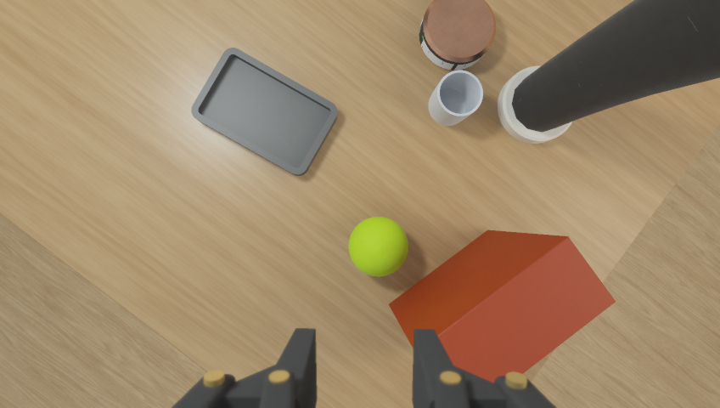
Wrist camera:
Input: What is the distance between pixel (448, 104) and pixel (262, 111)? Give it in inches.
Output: 8.8
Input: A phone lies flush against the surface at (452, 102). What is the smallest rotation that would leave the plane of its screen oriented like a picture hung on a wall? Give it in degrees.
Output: 90
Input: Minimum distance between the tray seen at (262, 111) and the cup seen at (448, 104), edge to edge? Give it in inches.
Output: 4.3
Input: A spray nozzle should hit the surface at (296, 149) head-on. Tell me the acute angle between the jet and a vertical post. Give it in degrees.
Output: 0
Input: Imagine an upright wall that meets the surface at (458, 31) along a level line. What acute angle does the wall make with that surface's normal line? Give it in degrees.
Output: 0
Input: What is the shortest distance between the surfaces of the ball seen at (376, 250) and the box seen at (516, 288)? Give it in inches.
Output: 1.3
